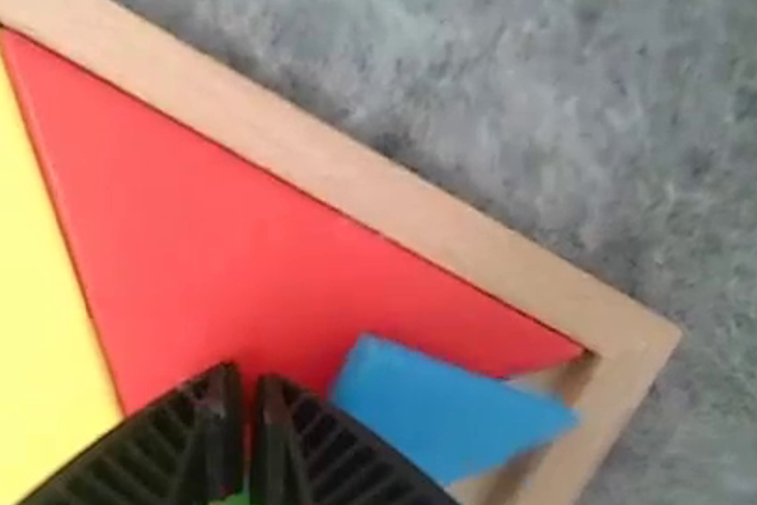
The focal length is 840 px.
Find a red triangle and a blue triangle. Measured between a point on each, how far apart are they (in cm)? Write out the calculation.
Red triangle: at (209, 263), depth ~ 12.7 cm
Blue triangle: at (457, 422), depth ~ 13.1 cm
Gap across the image ~ 4.5 cm
Depth gap = 13.1 - 12.7 = 0.4 cm
Total distance = sqrt(gap across the image**2 + depth gap**2) = sqrt(4.5**2 + 0.4**2) = 4.5 cm
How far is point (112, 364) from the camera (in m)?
0.13
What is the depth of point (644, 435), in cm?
14.8
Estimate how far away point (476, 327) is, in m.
0.13
